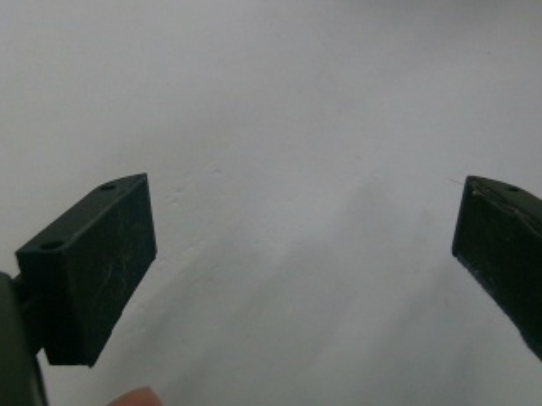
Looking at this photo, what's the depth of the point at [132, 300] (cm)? approx. 12.5 centimetres
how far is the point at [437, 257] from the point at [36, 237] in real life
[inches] approx. 4.9 inches
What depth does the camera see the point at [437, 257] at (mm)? approx. 134 millimetres
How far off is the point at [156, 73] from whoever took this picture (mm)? approx. 165 millimetres
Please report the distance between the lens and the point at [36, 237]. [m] approx. 0.072 metres
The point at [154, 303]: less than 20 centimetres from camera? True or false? true
